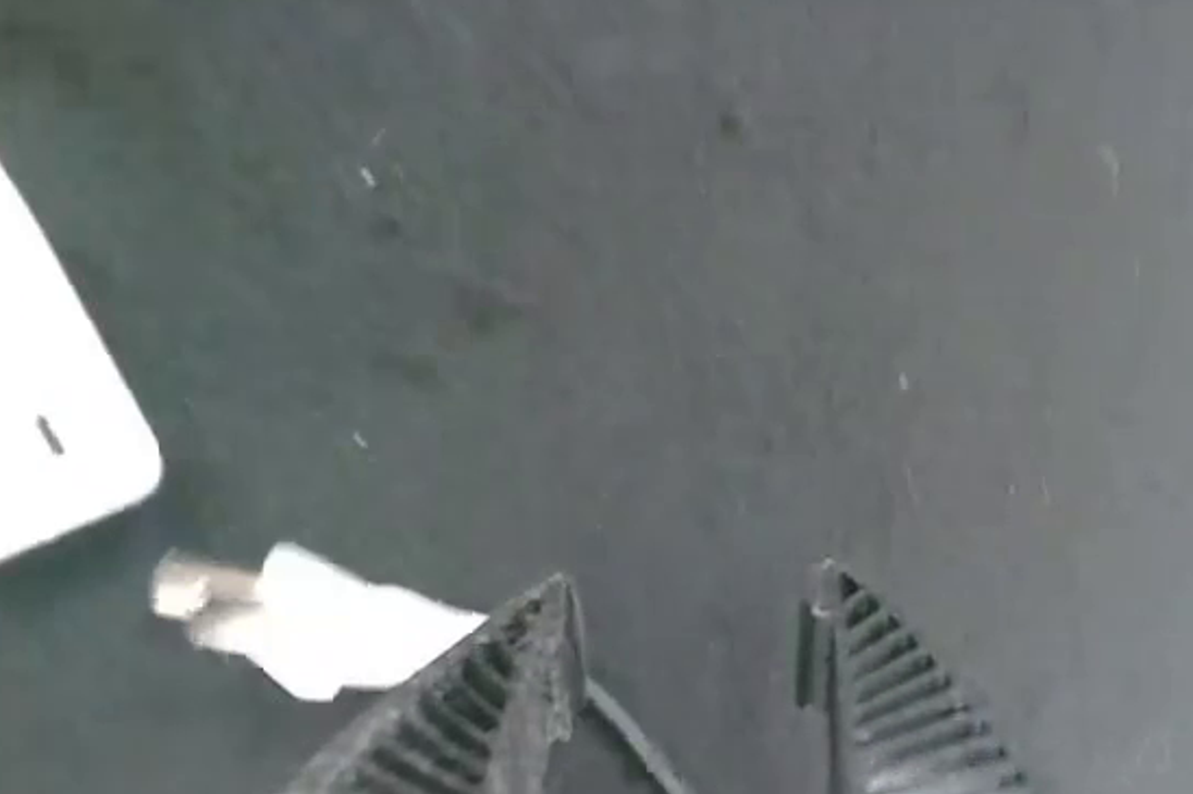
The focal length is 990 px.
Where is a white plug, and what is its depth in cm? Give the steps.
Position in the image: (314, 618)
Endpoints: (284, 689), (330, 564)
Apparent size = √((330 − 284)² + (689 − 564)²) = 133 px
True size ≈ 1.8 cm
Depth = focal length × true size / apparent size = 990 × 1.8 / 133 = 13.4 cm
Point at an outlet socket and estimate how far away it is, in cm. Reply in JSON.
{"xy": [53, 429], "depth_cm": 10.7}
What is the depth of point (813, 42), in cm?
19.3
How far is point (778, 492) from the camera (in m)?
0.194
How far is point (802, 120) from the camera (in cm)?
19.3
